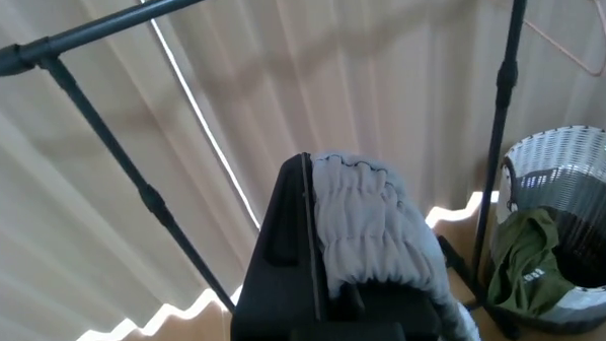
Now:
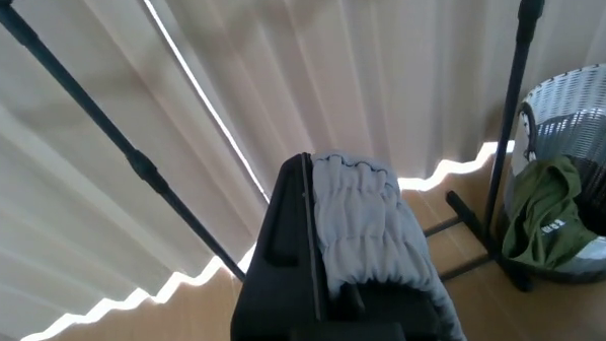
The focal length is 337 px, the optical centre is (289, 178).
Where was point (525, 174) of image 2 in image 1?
[508, 223]
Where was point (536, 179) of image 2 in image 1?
[517, 229]
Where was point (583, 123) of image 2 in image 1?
[561, 178]
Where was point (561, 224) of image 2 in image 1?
[541, 273]
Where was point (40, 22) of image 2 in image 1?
[70, 65]
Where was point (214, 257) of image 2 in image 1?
[206, 290]
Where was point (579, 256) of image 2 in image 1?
[559, 305]
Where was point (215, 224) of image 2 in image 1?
[210, 258]
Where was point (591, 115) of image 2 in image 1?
[568, 171]
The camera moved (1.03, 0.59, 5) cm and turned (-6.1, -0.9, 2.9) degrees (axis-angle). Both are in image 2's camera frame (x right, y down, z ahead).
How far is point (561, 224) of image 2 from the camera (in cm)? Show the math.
Same point in image 1: (541, 273)
Lens distortion: small
Corrected for the turn = (541, 273) rotated by (6.1, 0.9, -2.9) degrees = (547, 223)
Disparity in x = 547 − 561 = -14 px
Pixels from centre = 547 − 289 = 258 px
Depth = (focal length × move right − pixels from centre × move ahead) ÷ disparity = (337 × 1.03 − 258 × 5) ÷ (-14) = (347.11 − 1290) ÷ (-14) = -942.89 ÷ (-14) = 67.3 cm
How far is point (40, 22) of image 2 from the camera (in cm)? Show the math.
Same point in image 1: (70, 65)
Lens distortion: small
Corrected for the turn = (70, 65) rotated by (6.1, 0.9, -2.9) degrees = (62, 37)
Disparity in x = 62 − 40 = 22 px
Pixels from centre = 62 − 289 = -227 px
Depth = (focal length × move right − pixels from centre × move ahead) ÷ disparity = (337 × 1.03 − (-227) × 5) ÷ 22 = (347.11 − (-1135)) ÷ 22 = 1482.11 ÷ 22 = 67.4 cm
